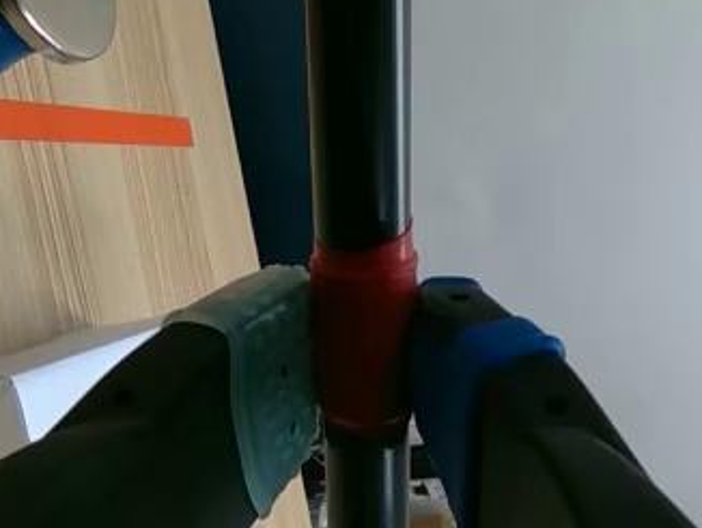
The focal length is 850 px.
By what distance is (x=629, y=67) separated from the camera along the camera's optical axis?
1.36m

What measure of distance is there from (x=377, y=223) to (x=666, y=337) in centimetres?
169.9

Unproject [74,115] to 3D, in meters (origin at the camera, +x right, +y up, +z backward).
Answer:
(-0.149, 0.080, -0.475)

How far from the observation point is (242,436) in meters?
0.10

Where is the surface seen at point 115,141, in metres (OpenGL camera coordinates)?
(-0.136, 0.071, -0.508)

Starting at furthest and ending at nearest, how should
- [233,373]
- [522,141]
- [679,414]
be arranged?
[679,414], [522,141], [233,373]

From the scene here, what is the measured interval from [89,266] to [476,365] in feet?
1.32

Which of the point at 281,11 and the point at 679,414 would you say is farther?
the point at 679,414

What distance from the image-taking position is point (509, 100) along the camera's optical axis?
143.2 cm

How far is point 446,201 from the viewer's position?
1.58 metres

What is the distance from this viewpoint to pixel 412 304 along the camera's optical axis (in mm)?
115

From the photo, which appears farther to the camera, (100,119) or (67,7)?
(100,119)

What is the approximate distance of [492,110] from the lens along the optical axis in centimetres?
144.9

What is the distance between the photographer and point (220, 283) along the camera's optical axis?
598mm

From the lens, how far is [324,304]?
4.48 inches

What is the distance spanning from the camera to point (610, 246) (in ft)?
5.14

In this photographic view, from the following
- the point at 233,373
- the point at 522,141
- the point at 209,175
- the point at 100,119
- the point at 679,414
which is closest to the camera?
the point at 233,373

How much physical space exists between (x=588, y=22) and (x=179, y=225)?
988 millimetres

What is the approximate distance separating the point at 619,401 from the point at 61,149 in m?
1.58

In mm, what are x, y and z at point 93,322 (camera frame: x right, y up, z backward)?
(-136, -31, -465)

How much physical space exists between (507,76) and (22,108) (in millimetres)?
1088

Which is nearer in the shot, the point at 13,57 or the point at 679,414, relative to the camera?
the point at 13,57

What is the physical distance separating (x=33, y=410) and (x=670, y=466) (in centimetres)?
185.6
